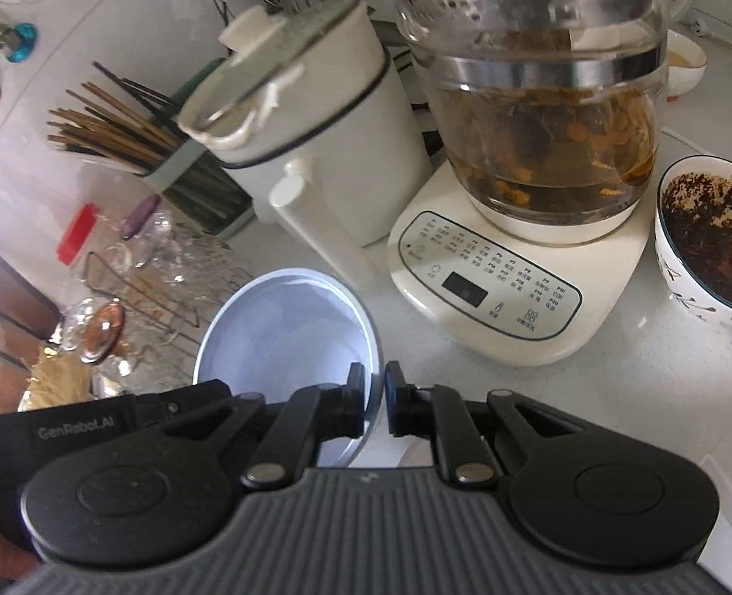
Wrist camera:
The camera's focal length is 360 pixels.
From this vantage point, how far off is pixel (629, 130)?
12.6 centimeters
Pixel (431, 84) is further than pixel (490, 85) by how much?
3.5 centimeters
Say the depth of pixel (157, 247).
25.9 centimeters
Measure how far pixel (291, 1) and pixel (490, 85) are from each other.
29.3 centimeters
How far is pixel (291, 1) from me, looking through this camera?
27.2 centimeters
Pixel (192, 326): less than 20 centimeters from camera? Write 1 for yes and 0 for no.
0
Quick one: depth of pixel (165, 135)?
32.8 centimeters
